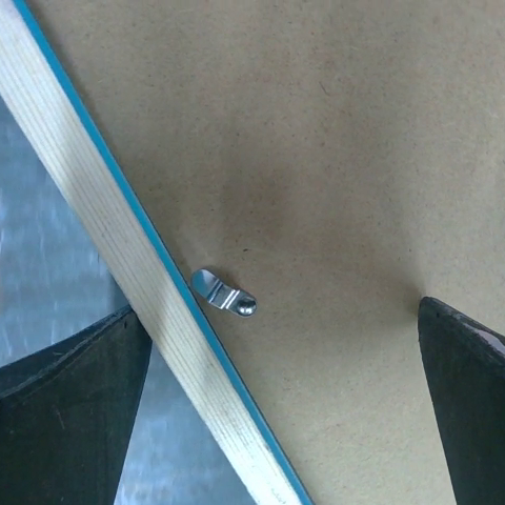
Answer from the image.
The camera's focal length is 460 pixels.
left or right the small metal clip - Left
